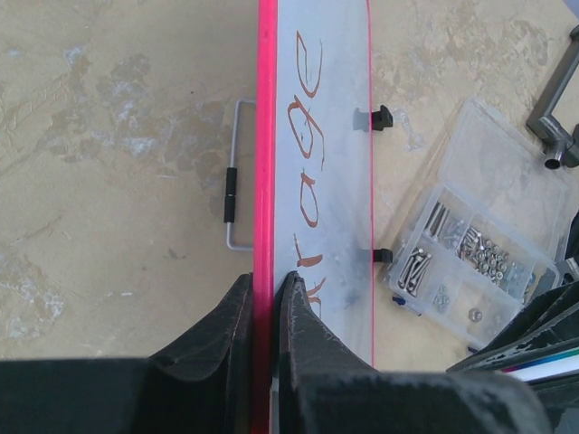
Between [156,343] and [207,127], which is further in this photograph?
[207,127]

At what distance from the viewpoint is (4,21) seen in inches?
13.54

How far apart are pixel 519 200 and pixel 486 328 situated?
17.3cm

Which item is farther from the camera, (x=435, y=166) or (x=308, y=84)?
(x=435, y=166)

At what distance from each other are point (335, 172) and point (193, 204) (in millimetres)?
195

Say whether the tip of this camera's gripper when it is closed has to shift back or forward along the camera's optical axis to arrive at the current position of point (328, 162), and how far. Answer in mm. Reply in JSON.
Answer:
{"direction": "forward", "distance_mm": 57}

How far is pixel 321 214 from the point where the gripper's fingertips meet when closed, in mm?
54

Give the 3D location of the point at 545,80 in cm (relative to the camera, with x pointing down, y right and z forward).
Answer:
(-19.1, 35.6, 53.5)

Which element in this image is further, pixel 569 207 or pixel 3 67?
pixel 569 207

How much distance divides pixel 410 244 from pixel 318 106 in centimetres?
27.5

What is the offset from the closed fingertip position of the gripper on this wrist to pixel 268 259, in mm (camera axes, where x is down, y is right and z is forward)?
(-12, 1, -26)

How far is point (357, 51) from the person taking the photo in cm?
29.1

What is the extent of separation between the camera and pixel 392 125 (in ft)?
1.430

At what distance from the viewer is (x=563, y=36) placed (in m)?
0.554

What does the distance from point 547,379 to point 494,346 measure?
0.112 ft

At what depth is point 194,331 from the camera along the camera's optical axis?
9.1 cm

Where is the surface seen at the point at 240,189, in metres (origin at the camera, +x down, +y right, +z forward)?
(-0.027, -0.049, 0.389)

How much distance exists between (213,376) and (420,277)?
39.5 centimetres

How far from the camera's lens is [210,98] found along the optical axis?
1.284 ft

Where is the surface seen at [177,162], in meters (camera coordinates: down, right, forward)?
(-0.053, -0.108, 0.375)

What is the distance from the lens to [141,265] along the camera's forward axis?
13.99 inches

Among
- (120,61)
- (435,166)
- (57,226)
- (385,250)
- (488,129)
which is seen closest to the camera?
(57,226)

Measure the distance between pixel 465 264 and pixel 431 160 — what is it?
12.7 centimetres

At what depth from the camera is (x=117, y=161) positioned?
359 millimetres

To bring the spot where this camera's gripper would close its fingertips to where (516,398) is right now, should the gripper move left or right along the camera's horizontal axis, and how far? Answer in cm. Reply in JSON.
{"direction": "right", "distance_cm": 2.7}

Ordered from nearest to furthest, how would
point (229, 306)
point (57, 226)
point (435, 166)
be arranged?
point (229, 306) < point (57, 226) < point (435, 166)

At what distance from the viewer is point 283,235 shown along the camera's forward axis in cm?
13.5
